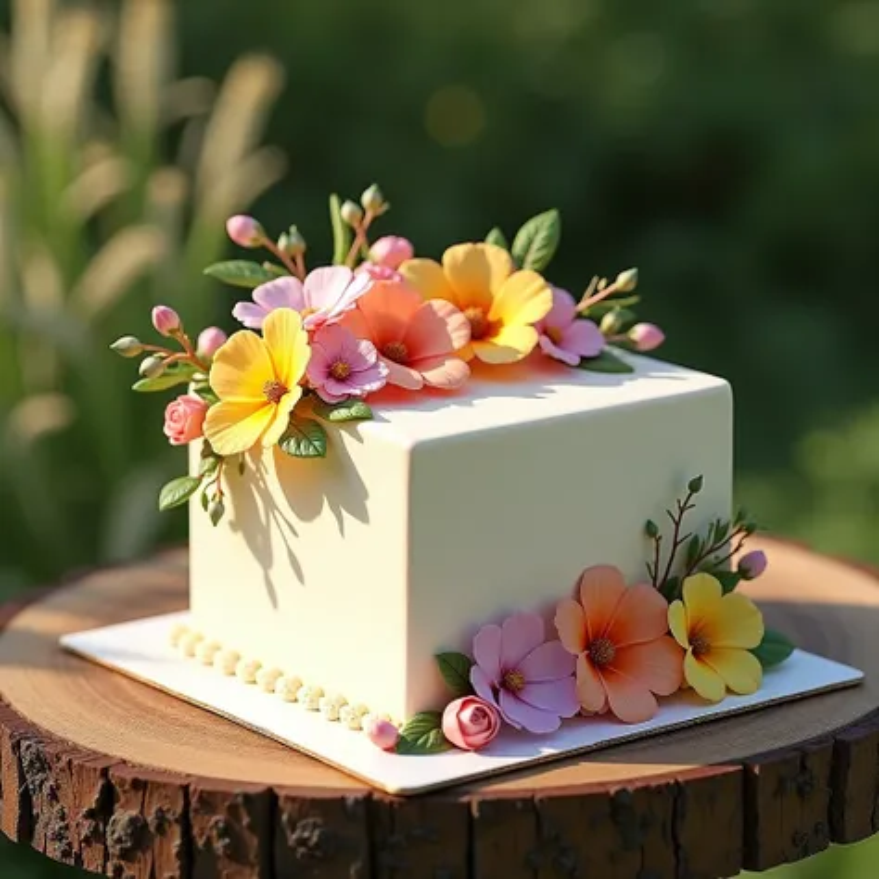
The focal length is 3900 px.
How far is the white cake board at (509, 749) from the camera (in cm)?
160.5
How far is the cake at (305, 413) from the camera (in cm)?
160.8
